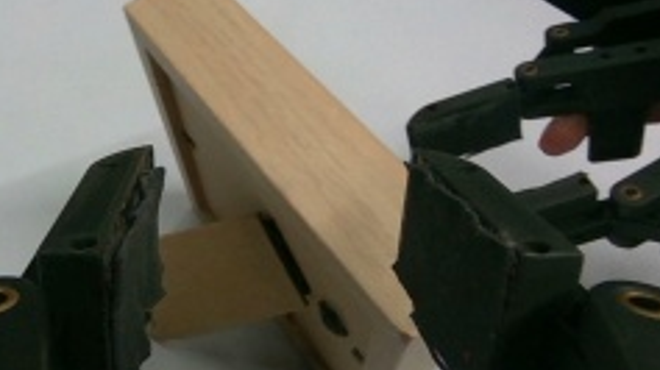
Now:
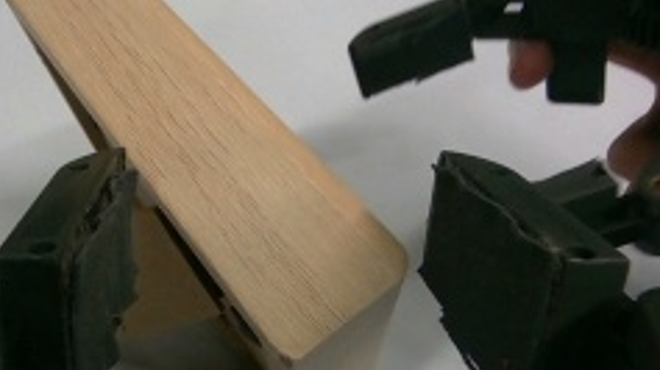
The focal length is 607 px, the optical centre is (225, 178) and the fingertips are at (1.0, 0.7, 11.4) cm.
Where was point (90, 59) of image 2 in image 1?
[221, 87]
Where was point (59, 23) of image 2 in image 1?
[191, 55]
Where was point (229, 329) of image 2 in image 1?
[296, 326]
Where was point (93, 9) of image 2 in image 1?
[219, 44]
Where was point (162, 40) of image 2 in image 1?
[281, 71]
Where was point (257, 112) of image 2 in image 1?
[366, 133]
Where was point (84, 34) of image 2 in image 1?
[214, 66]
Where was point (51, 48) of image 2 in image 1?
[185, 76]
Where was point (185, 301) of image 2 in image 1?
[271, 298]
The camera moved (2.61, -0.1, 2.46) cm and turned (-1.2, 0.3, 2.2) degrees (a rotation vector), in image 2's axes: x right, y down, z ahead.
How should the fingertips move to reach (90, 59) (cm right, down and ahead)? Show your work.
Same point in image 1: (221, 87)
Lens distortion: small
With the camera's turn undone = (221, 87) rotated by (1.2, -0.3, -2.2) degrees = (214, 74)
Shift in x = 214 − 90 = 124 px
Pixels from centre = 214 − 225 = -11 px
Depth = (focal length × move right − pixels from centre × move ahead) ÷ shift = (607 × 2.61 − (-11) × 2.46) ÷ 124 = (1584.27 − (-27.06)) ÷ 124 = 1611.33 ÷ 124 = 13.0 cm
Right of the camera = (x − centre x) × depth ÷ focal length = (90 − 225) × 13.0 ÷ 607 = -2.9 cm
Down from the camera = (y − centre y) × depth ÷ focal length = (59 − 178) × 13.0 ÷ 607 = -2.5 cm
Offset = (right, down, depth) − fingertips = (-2.9, -2.5, 13.0) − (1.0, 0.7, 11.4) = (-3.9, -3.2, 1.6) cm
Is that point where the fingertips would close? no
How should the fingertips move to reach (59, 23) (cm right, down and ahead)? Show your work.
Same point in image 1: (191, 55)
Lens distortion: small
With the camera's turn undone = (191, 55) rotated by (1.2, -0.3, -2.2) degrees = (183, 43)
Shift in x = 183 − 59 = 124 px
Pixels from centre = 183 − 225 = -42 px
Depth = (focal length × move right − pixels from centre × move ahead) ÷ shift = (607 × 2.61 − (-42) × 2.46) ÷ 124 = (1584.27 − (-103.32)) ÷ 124 = 1687.59 ÷ 124 = 13.6 cm
Right of the camera = (x − centre x) × depth ÷ focal length = (59 − 225) × 13.6 ÷ 607 = -3.7 cm
Down from the camera = (y − centre y) × depth ÷ focal length = (23 − 178) × 13.6 ÷ 607 = -3.5 cm
Offset = (right, down, depth) − fingertips = (-3.7, -3.5, 13.6) − (1.0, 0.7, 11.4) = (-4.7, -4.2, 2.2) cm
Is that point where the fingertips would close? no
